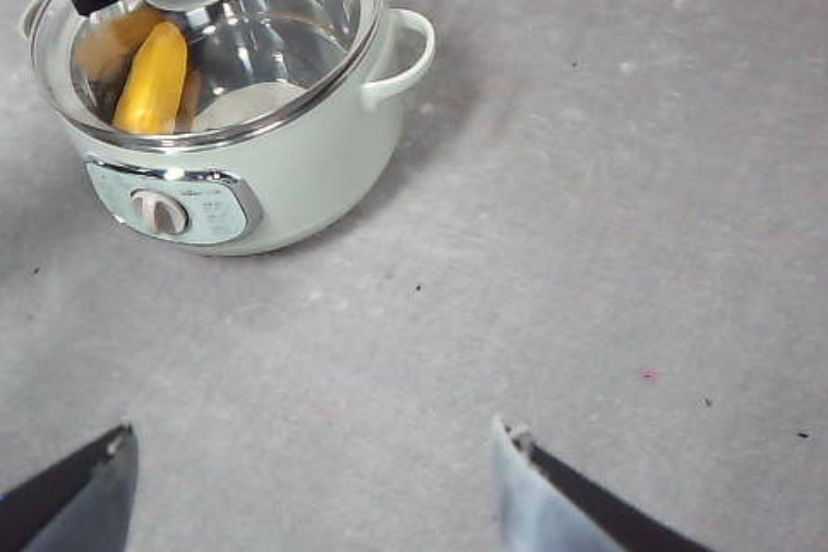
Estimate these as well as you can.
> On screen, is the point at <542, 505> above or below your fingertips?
Below.
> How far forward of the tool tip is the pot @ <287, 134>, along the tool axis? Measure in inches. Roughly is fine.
14 inches.
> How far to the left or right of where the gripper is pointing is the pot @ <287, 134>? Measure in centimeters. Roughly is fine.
2 centimeters to the left.
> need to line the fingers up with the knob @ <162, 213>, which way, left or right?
Left.
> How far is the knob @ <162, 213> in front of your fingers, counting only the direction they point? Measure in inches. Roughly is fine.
15 inches.
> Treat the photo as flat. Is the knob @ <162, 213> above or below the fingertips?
Above.
